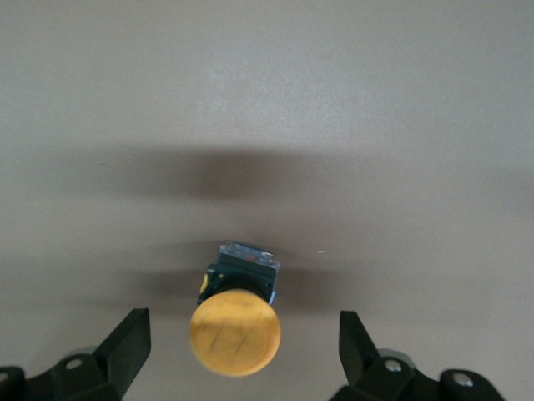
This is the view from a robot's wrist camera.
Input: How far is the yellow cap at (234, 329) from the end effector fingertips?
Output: approx. 1.3 in
